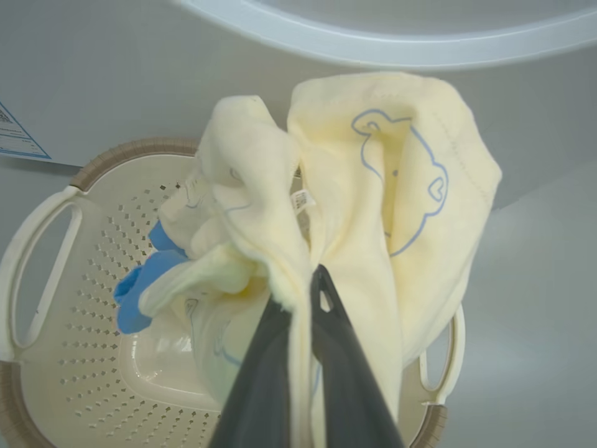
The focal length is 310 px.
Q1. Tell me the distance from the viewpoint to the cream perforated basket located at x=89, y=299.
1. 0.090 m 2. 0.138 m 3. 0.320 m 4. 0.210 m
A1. 4

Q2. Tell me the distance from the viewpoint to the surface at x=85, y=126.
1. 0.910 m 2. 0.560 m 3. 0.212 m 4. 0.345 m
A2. 3

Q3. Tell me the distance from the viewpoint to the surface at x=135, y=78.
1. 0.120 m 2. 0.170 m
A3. 2

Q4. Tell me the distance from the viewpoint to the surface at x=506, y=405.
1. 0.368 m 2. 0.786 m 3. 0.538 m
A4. 1

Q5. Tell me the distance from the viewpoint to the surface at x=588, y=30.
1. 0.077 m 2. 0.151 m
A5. 2

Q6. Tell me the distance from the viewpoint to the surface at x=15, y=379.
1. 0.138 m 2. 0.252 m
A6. 1

